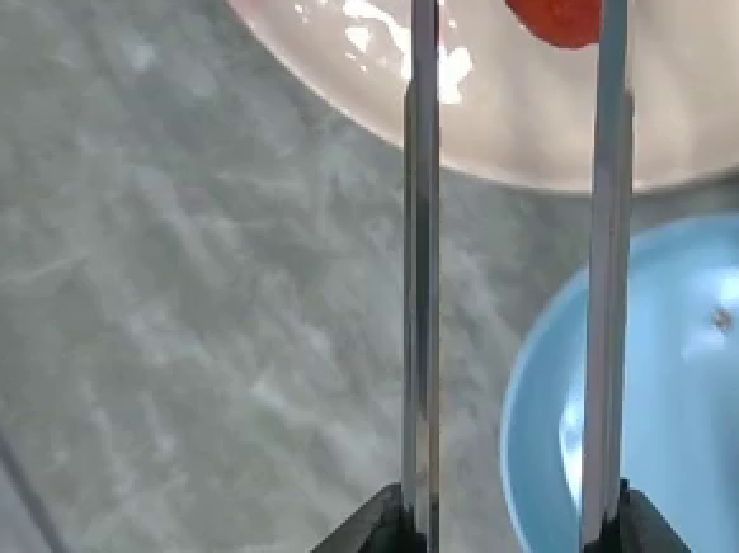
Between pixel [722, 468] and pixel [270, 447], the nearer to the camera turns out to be pixel [722, 468].
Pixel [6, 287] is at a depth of 13 inches.
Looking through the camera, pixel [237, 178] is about 11 inches away.
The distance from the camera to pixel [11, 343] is 13 inches.
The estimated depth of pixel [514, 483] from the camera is 9 inches.
